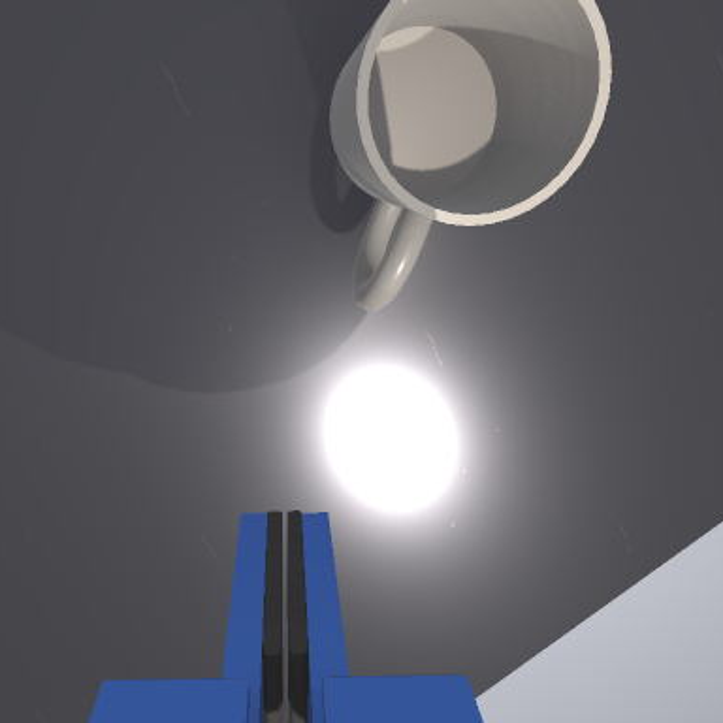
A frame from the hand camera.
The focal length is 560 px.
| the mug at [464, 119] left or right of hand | Right. |
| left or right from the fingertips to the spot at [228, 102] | Left. |
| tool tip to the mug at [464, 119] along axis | 6.5 inches. |
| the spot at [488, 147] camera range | 8.7 inches. |
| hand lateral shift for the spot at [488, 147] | Right by 3.2 inches. |
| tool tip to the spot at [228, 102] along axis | 6.6 inches. |
